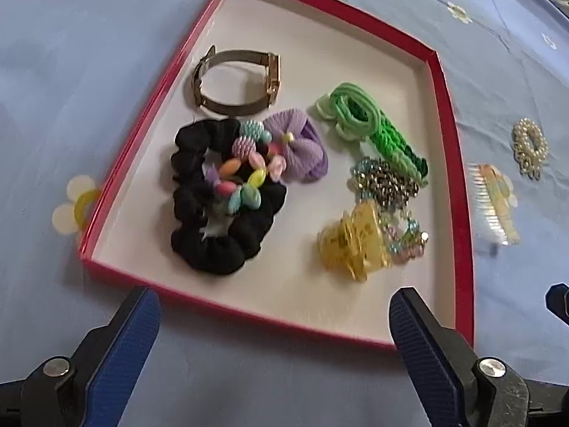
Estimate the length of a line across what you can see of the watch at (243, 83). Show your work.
Physical size ≈ 5.8 cm
Opposite edges: (191, 77), (278, 88)
Size in the image = √((278 - 191)² + (88 - 77)²) = 88 px
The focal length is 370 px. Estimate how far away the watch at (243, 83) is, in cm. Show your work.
Depth = focal length × physical size / size in the image = 370 × 5.8 / 88 = 24.4 cm
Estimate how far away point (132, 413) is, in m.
0.14
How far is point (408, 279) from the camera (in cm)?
22.3
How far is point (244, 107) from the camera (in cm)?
22.5
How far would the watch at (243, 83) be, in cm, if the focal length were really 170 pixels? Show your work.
Depth = focal length × physical size / size in the image = 170 × 5.8 / 88 = 11.2 cm
